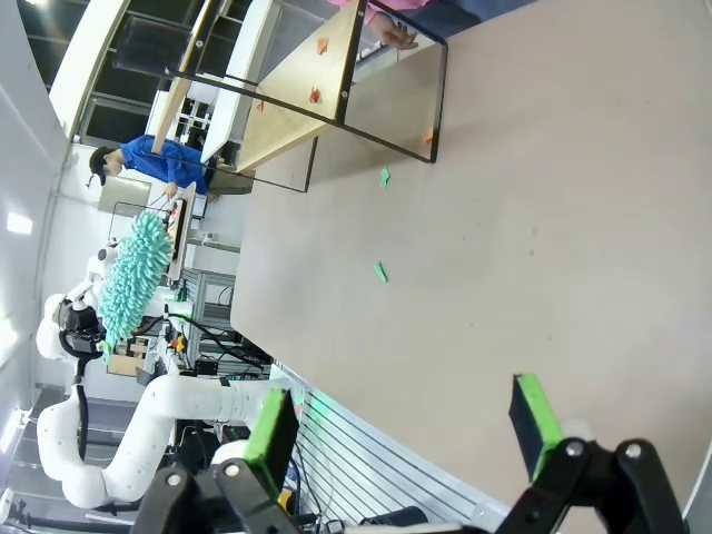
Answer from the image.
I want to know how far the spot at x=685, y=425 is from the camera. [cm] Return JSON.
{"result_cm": 22.4}
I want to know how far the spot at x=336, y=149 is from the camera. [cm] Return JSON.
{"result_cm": 75.5}
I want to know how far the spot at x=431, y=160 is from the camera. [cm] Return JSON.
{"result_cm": 52.3}
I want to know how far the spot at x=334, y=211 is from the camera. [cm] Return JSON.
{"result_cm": 72.9}
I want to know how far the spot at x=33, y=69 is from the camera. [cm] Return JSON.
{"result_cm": 226.8}
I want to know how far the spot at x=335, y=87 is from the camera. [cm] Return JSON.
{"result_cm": 43.7}
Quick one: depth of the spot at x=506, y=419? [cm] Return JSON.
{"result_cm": 37.8}
